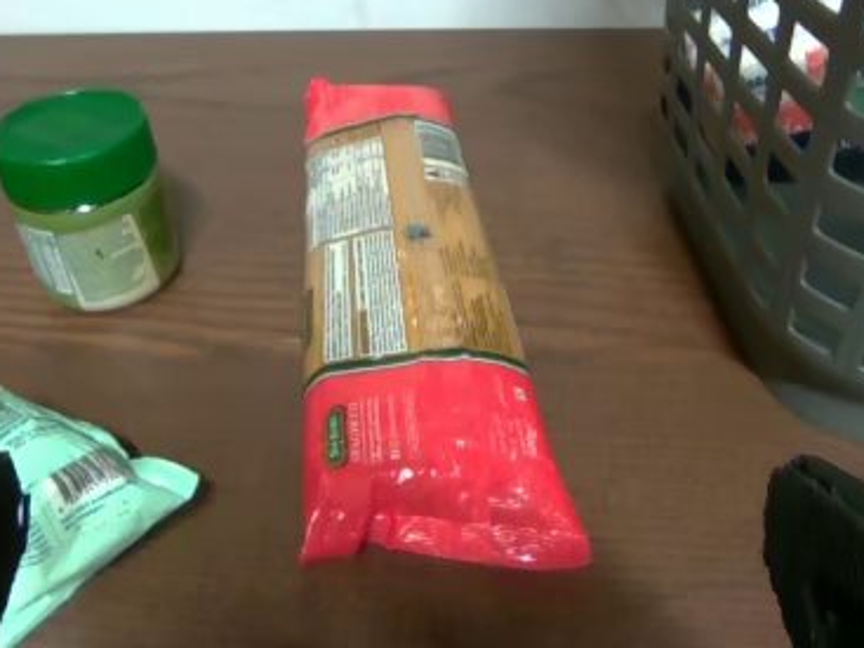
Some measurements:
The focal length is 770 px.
Operator: Suppose a hand presses on the camera-view left side of the green-lidded jar and shoves it sideways; will the green-lidded jar go toward the gripper or away from the gripper?
A. toward the gripper B. away from the gripper
Robot: A
Operator: If the next step is backing off from the green-lidded jar, which way, right or left in the camera image, should the gripper head?
A. left B. right
Robot: B
